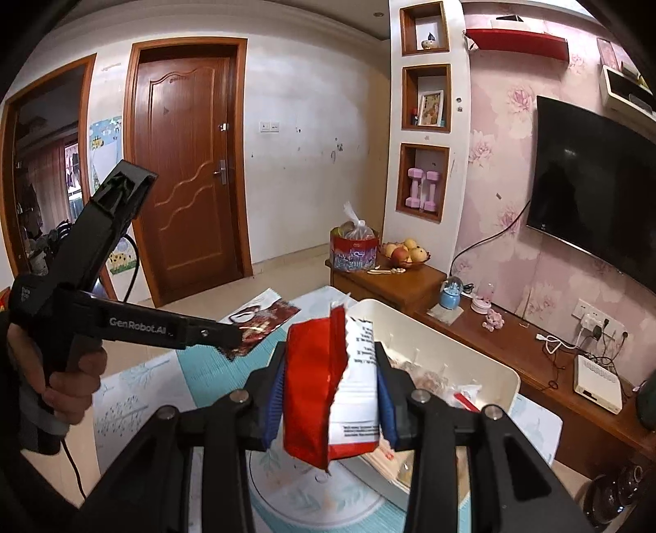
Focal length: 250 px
Query: Which is at less depth: pixel [316, 240] or pixel [399, 446]?
A. pixel [399, 446]
B. pixel [316, 240]
Result: A.
Query: Depth ordering question: pixel [226, 88] in front of pixel [290, 404] relative to the camera?
A. No
B. Yes
Result: A.
Query: Guess how far pixel [295, 200] is from the lens.
A. 1.41 metres
B. 2.18 metres
Result: B.
Query: Camera distance of pixel [378, 223]?
A. 3.03 metres
B. 1.67 metres
Result: A.
Query: Checking: how far is pixel [399, 446] from pixel [509, 199]?
A. 1.26 metres
B. 2.01 metres
C. 5.08 metres
D. 3.20 metres
Result: A.
